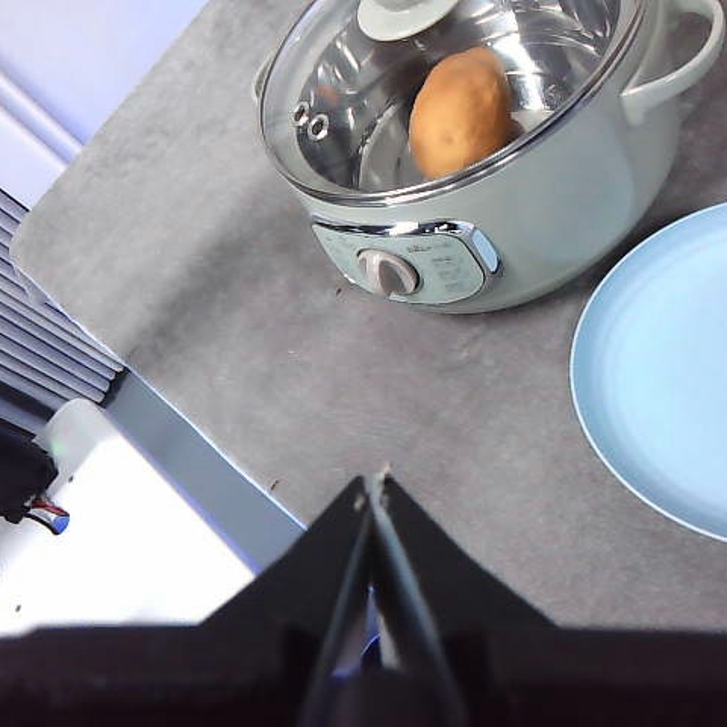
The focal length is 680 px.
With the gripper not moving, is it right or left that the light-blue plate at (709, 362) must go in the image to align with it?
Left.
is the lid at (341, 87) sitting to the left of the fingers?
Yes.
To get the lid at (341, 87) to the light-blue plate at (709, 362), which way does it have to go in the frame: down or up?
Down.
